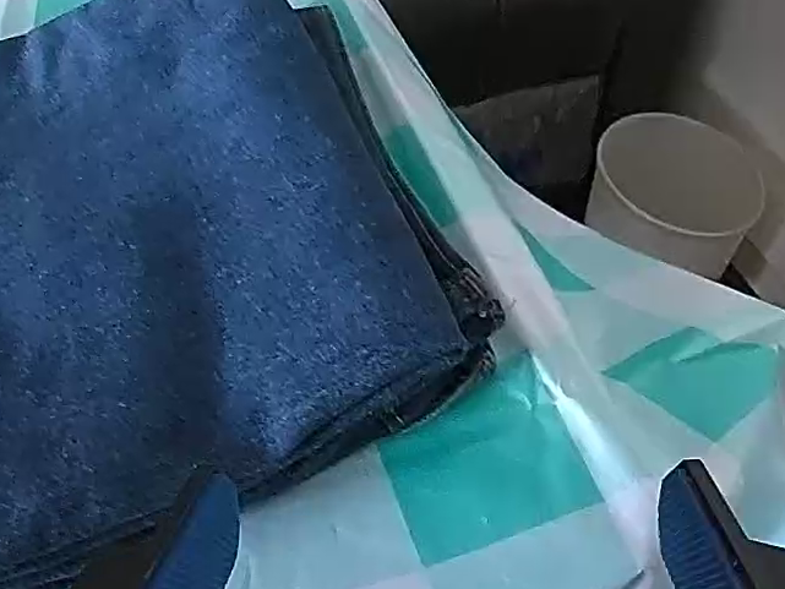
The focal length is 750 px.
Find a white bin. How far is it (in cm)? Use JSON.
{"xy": [677, 195], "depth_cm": 99.0}
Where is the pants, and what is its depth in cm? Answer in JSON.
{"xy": [22, 287], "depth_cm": 20.5}
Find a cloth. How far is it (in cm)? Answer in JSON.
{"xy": [488, 495], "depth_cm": 20.6}
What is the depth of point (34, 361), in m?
0.189
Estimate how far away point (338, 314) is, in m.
0.192
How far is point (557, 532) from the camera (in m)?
0.200
